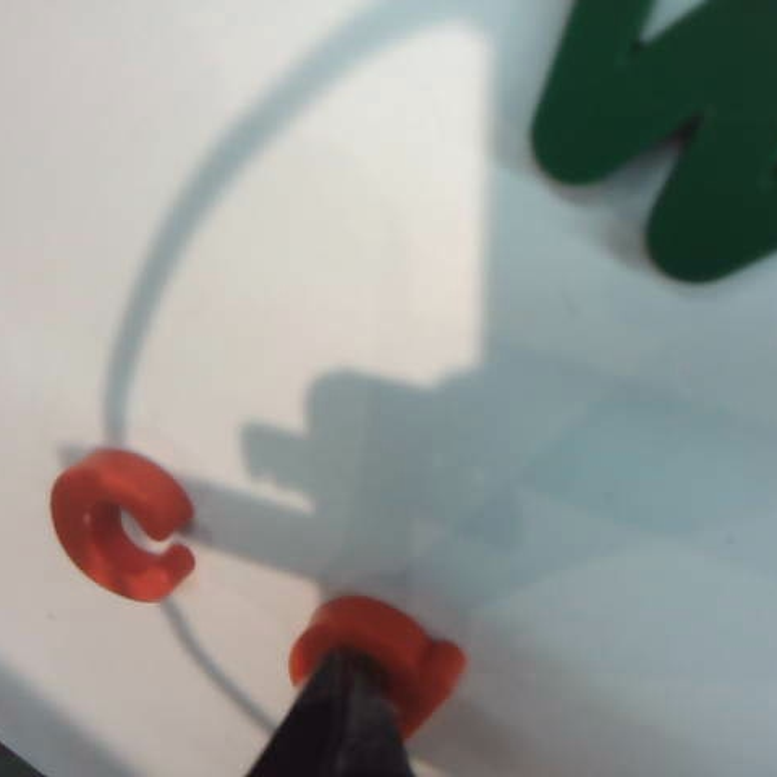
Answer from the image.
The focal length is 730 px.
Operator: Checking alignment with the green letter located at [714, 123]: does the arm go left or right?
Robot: Right.
